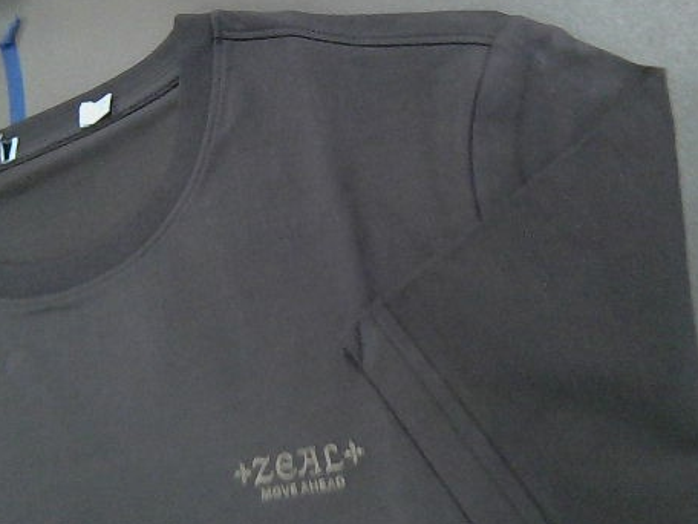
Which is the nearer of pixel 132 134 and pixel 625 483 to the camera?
pixel 625 483

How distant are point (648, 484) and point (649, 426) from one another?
1.9 cm

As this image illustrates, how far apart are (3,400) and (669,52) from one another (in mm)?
319

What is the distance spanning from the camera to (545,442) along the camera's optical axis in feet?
0.80

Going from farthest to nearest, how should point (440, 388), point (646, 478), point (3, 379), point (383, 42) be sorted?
point (3, 379), point (383, 42), point (440, 388), point (646, 478)

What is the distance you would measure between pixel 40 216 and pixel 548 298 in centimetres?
24.3

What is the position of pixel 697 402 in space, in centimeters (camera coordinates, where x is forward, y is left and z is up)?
(22.9, -11.2, -4.5)

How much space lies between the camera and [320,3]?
31.1 cm

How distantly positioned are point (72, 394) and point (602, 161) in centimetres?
24.3

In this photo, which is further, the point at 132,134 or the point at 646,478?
the point at 132,134

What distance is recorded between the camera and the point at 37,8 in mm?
370

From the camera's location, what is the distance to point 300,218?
11.55 inches

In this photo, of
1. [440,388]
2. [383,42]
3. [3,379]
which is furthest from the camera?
[3,379]

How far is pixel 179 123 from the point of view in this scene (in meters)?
0.33

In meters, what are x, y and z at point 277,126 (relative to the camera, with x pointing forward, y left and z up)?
(0.306, 0.031, 0.058)

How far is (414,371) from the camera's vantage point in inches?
10.38

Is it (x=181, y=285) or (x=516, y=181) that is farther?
(x=181, y=285)

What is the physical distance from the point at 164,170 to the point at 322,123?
0.258 feet

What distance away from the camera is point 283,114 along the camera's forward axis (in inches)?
12.03

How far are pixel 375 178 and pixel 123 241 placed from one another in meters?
0.12

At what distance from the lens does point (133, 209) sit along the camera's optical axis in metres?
0.33

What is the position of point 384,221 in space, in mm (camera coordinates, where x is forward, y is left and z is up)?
(280, -14, 16)

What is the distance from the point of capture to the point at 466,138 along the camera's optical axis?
0.28 m
